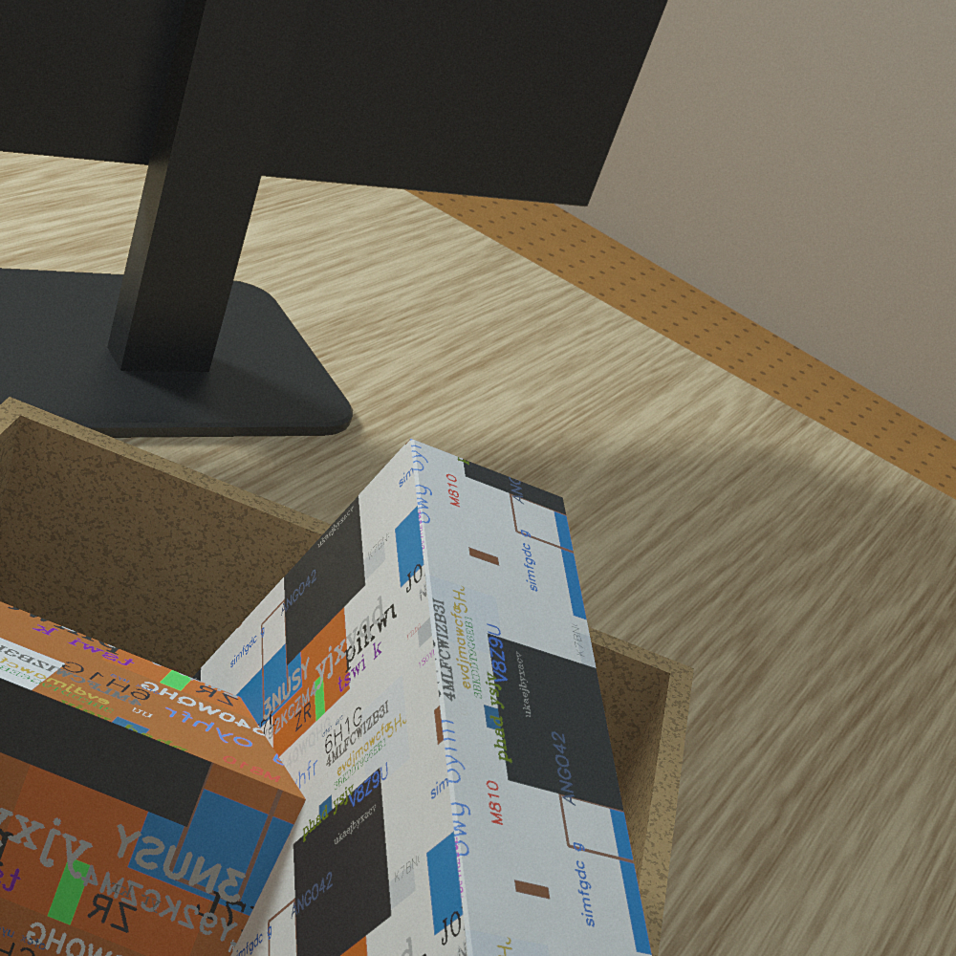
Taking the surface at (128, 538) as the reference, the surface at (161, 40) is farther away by 16 cm.
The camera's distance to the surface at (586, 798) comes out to 39 cm.
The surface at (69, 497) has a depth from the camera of 63 cm.
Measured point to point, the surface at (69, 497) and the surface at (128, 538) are 3 cm apart.
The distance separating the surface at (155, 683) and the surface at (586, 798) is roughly 15 cm.
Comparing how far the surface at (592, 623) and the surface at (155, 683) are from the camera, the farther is the surface at (592, 623).
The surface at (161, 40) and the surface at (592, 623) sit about 39 cm from each other.
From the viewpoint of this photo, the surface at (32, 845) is 43 cm away.
